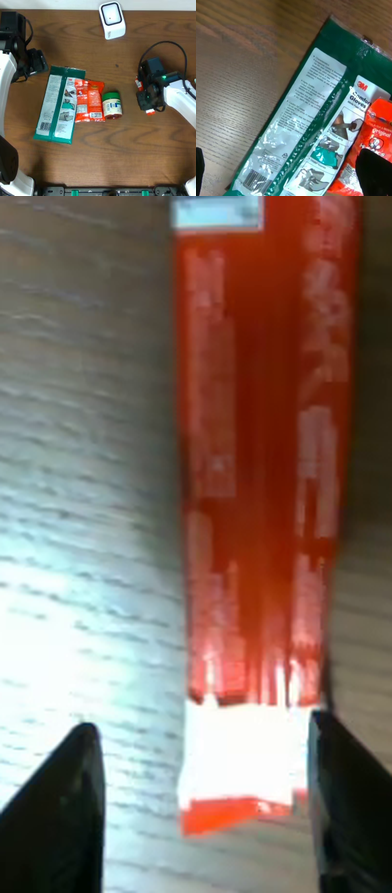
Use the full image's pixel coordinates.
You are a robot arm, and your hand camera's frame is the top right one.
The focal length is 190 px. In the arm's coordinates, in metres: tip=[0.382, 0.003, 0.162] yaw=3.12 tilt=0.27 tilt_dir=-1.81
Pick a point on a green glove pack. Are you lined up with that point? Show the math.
Green glove pack: pixel (324, 103)
Spot straight below the gripper: (271, 93)
Error right in the image ≈ 0.071 m
Error up in the image ≈ -0.012 m
Image right, in the arm's axes = (cos(yaw), sin(yaw)) = (cos(3.12), sin(3.12)) = (-1.000, 0.022)
Image up, in the arm's axes = (-sin(yaw), cos(yaw)) = (-0.022, -1.000)
Move = error right · image right + error up · image up = 0.071 · (-1.000, 0.022) + (-0.012) · (-0.022, -1.000) = (-0.071, 0.014) m
New position = tip + move = (0.382, 0.003) + (-0.071, 0.014) = (0.311, 0.017) m
Distance to move = √((-0.071)² + 0.014²) = 0.072 m
Lined up (within 0.02 m)? 0.072 ≥ 0.02, so no
